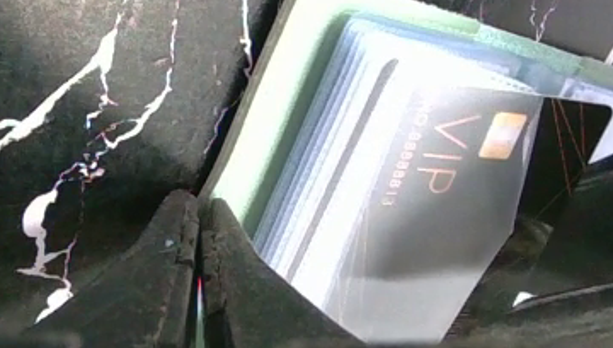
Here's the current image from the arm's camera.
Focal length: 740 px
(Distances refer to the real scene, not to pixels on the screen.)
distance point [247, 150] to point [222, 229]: 3.0 centimetres.
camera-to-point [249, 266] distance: 10.3 centimetres.
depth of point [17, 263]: 13.1 centimetres.
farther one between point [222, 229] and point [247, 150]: Point [247, 150].
